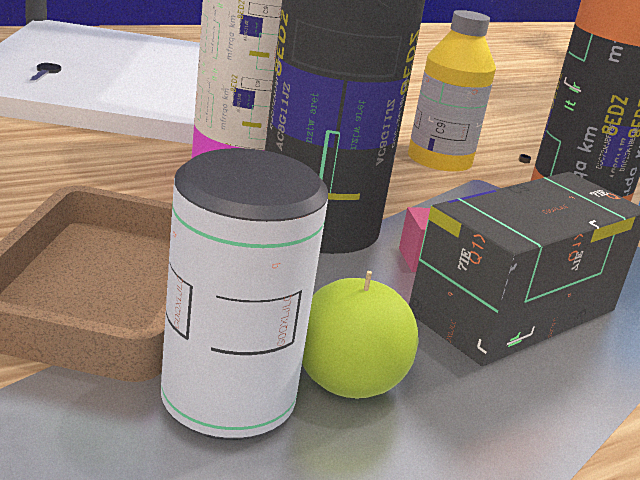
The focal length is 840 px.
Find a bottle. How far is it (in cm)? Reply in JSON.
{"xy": [454, 96], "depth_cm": 69.0}
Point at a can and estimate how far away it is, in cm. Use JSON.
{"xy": [239, 289], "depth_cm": 34.8}
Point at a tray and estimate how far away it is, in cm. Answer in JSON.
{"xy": [88, 279], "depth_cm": 48.8}
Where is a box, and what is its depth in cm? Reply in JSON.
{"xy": [523, 263], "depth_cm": 44.6}
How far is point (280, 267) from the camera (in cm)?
34.7
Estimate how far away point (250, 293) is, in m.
0.349
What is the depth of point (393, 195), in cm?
66.1
